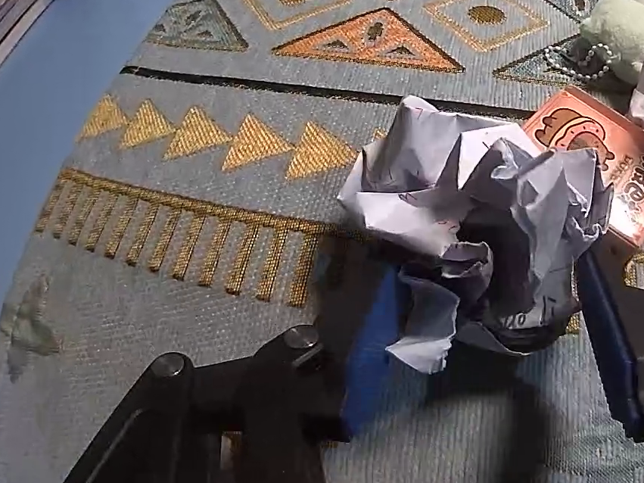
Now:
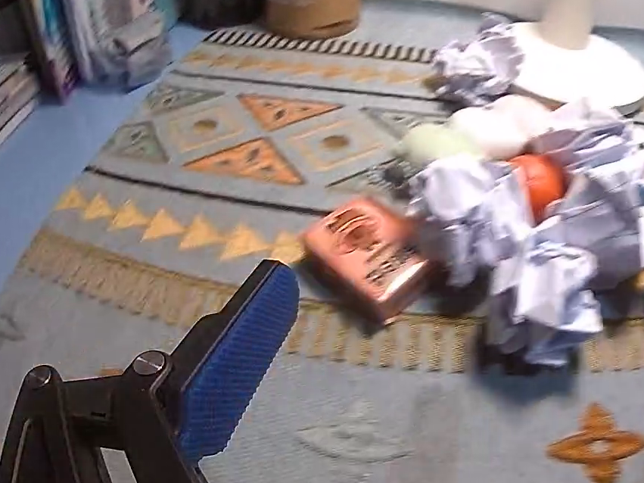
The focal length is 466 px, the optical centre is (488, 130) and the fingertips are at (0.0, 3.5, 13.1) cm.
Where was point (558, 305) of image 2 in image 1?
out of view
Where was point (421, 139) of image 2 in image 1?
[627, 16]
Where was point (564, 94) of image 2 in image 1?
out of view
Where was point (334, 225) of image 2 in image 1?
[545, 132]
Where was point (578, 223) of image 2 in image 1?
out of view
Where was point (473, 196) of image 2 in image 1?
out of view
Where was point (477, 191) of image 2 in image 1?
out of view
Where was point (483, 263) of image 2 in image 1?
out of view
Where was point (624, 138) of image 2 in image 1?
out of view
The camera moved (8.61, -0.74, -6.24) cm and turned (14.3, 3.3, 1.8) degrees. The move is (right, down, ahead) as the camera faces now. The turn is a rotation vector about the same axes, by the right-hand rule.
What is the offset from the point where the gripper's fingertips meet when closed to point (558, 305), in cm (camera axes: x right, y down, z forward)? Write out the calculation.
Match in image 1: out of view, so can't triangulate
Depth ≈ 16.9 cm
Right of the camera ≈ 2.7 cm
Down from the camera ≈ 6.7 cm
Offset = (right, down, depth) - fingertips = (2.7, 6.7, 16.9) - (0.0, 3.5, 13.1) = (2.7, 3.2, 3.8) cm
Between the fingers? no
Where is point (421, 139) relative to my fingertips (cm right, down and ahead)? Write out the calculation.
Match in image 1: (627, 16)
Lens distortion: small
With the camera's turn undone = (627, 16) rotated by (-14.3, -3.3, -1.8) degrees = (593, 132)
Shift in x = 593 - 421 = 172 px
Pixels from centre = 593 - 488 = 105 px
Depth = (focal length * move right - pixels from centre * move ahead) / shift = (466 * 8.61 - 105 * (-6.24)) / 172 = (4012.26 - (-655.2)) / 172 = 4667.46 / 172 = 27.1 cm
Right of the camera = (x - centre x) * depth / focal length = (421 - 488) * 27.1 / 466 = -3.9 cm
Down from the camera = (y - centre y) * depth / focal length = (139 - 130) * 27.1 / 466 = 0.5 cm
Offset = (right, down, depth) - fingertips = (-3.9, 0.5, 27.1) - (0.0, 3.5, 13.1) = (-3.9, -3.0, 14.0) cm
Between the fingers? no
